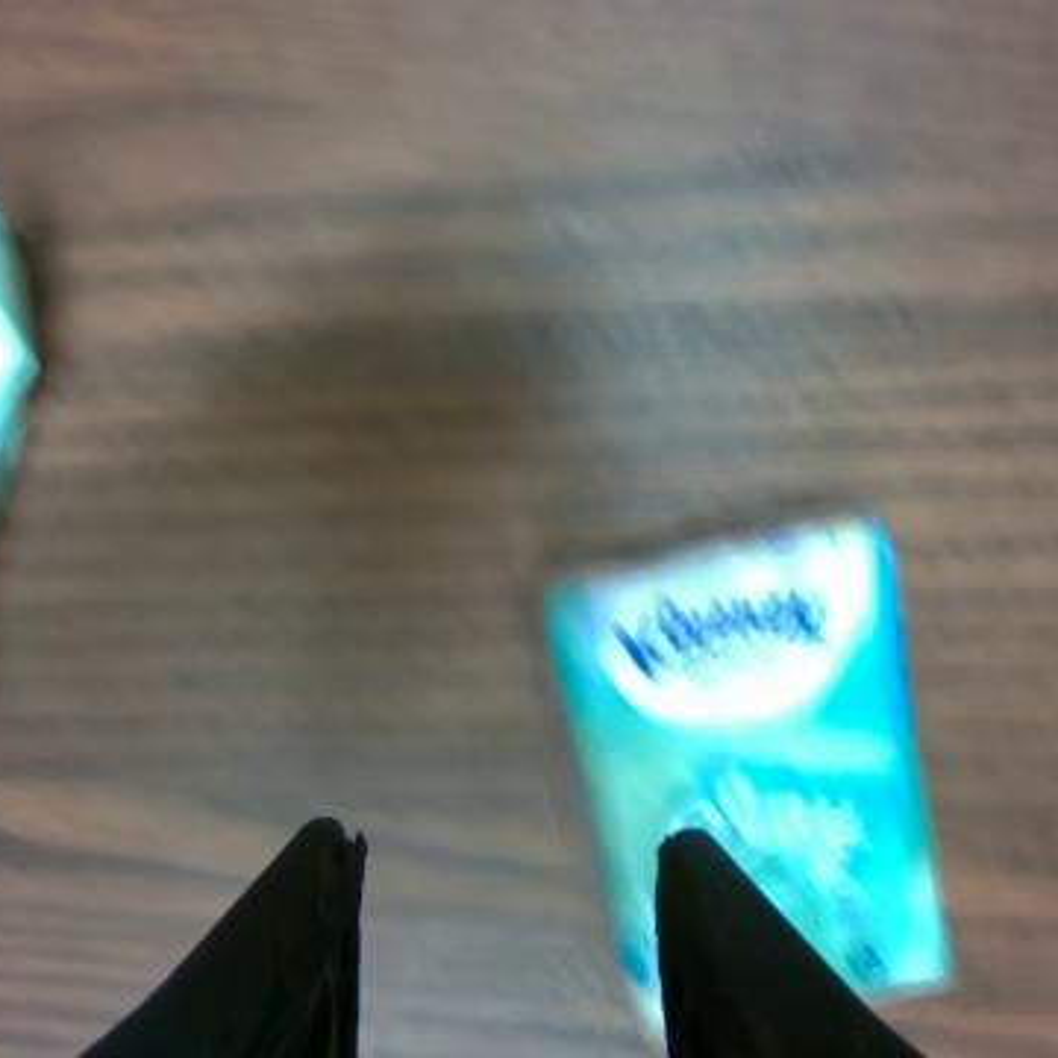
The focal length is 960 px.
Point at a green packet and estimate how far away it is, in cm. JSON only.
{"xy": [730, 645], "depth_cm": 15.9}
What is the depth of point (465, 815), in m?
0.17
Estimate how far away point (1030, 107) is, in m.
0.16
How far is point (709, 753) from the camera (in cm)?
16.1
